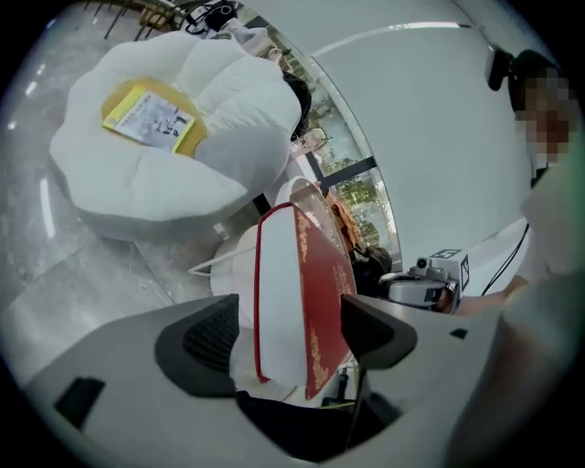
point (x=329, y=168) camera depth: 47 inches
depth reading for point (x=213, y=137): 15 inches
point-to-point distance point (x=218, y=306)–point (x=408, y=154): 42 inches
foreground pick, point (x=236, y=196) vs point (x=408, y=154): point (x=236, y=196)
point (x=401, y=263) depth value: 37 inches
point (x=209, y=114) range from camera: 16 inches
